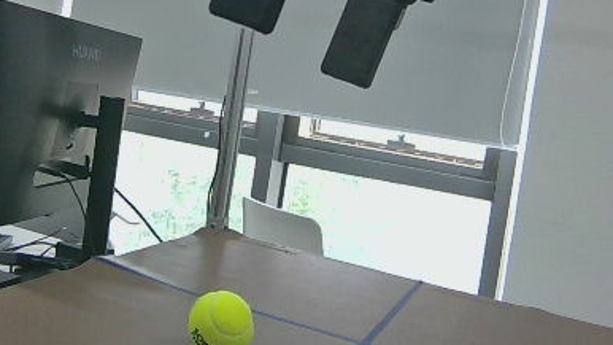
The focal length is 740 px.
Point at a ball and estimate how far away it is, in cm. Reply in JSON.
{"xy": [221, 323], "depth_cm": 74.8}
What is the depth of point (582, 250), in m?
2.118
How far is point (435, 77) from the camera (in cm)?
233.2
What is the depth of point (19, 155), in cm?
104.8
